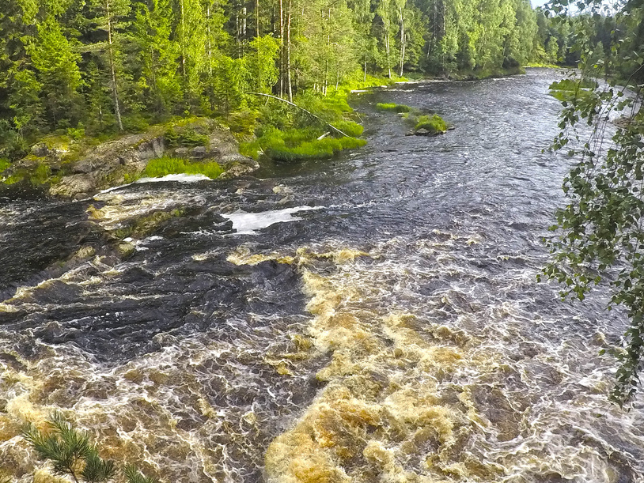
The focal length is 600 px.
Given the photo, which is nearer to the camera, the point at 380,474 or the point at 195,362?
the point at 380,474

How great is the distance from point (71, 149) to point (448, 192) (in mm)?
20648

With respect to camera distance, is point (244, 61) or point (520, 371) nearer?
point (520, 371)

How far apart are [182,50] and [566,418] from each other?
33414mm

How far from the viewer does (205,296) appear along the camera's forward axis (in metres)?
17.0

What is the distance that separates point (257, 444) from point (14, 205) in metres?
20.7

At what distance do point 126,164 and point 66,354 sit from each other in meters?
19.8

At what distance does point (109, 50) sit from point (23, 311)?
23234 mm

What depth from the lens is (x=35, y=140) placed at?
112 ft

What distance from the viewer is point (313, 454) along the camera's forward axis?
34.9 ft

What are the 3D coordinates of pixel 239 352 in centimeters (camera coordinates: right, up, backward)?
(-197, -257, -1392)

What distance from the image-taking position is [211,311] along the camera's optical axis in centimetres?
1604

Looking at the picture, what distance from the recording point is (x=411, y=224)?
74.7 feet

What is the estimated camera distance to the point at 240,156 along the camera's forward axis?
3399 centimetres

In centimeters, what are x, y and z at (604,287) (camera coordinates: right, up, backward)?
(763, -124, -1752)

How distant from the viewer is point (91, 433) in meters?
10.8

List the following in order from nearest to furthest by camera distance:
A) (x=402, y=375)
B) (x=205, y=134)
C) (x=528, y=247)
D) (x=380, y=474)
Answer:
(x=380, y=474) < (x=402, y=375) < (x=528, y=247) < (x=205, y=134)

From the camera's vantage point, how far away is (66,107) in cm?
3571

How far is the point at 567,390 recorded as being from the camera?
493 inches

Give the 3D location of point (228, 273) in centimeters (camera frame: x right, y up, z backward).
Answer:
(-296, -99, -1847)

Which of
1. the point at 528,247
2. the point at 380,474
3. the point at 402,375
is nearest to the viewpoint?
the point at 380,474

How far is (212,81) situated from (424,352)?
3121 centimetres

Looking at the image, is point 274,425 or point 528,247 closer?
point 274,425
